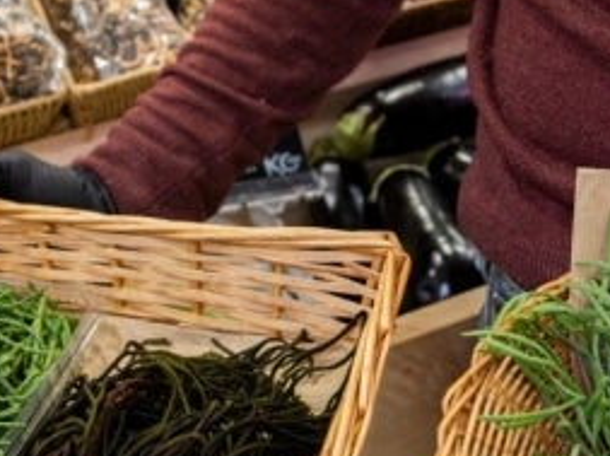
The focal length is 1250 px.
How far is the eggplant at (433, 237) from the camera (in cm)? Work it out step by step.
Endpoints: (402, 163), (448, 299)
True size ≈ 19.8 cm
Size in the image = √((448 - 402)² + (299 - 163)²) = 144 px
Distance = focal length × true size / size in the image = 1250 × 19.8 / 144 = 171.9 cm
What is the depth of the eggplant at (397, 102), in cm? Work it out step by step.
Endpoints: (318, 144), (473, 100)
True size ≈ 23.5 cm
Size in the image = √((473 - 318)² + (144 - 100)²) = 161 px
Distance = focal length × true size / size in the image = 1250 × 23.5 / 161 = 182.5 cm
